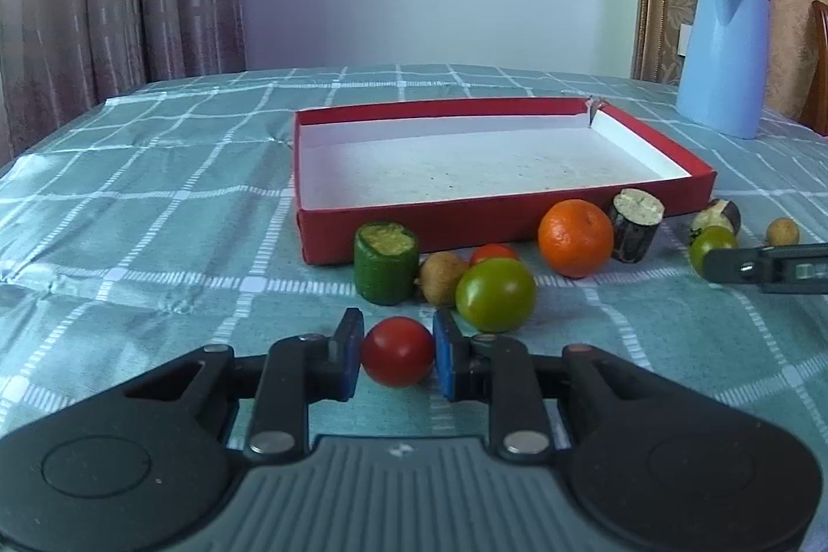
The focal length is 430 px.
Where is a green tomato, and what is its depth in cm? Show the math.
Position in the image: (495, 294)
Edges: (455, 298), (536, 293)
Size in pixels = sqrt((536 - 455)^2 + (298 - 293)^2) = 81 px
Real size: about 3.6 cm
Distance = focal length * real size / size in pixels = 430 * 3.6 / 81 = 19.1 cm
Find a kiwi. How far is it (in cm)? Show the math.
Position in the image: (439, 277)
Edges: (429, 303), (451, 252)
Size in pixels = sqrt((451 - 429)^2 + (303 - 252)^2) = 56 px
Real size: about 2.7 cm
Distance = focal length * real size / size in pixels = 430 * 2.7 / 56 = 20.7 cm
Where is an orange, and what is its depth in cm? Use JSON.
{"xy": [575, 238], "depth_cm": 21.8}
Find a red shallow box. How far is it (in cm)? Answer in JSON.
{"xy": [412, 226], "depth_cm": 23.5}
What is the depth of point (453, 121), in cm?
41.4
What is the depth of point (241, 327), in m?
0.182
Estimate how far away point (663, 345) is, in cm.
16.8
